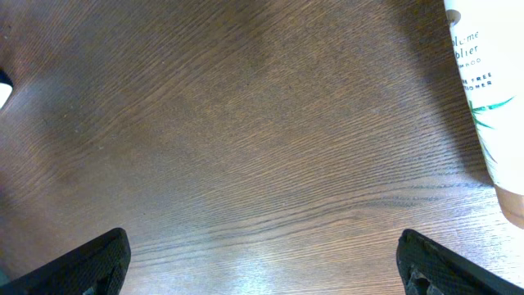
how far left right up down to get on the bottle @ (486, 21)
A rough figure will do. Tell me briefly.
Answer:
Approximately 102 mm right and 73 mm up.
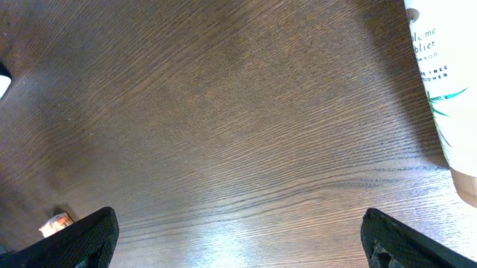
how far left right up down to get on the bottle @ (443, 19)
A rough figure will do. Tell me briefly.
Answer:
Approximately 102 mm right and 73 mm up.
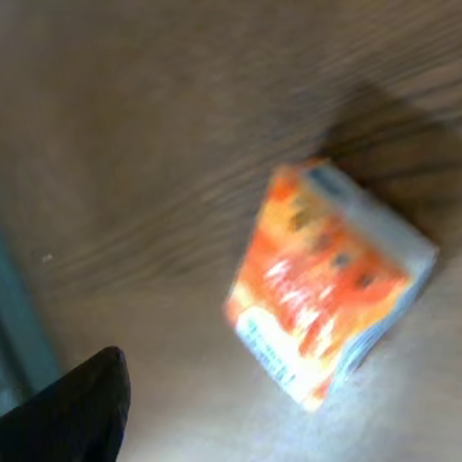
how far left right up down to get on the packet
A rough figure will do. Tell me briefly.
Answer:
Approximately 13 mm right and 4 mm up.
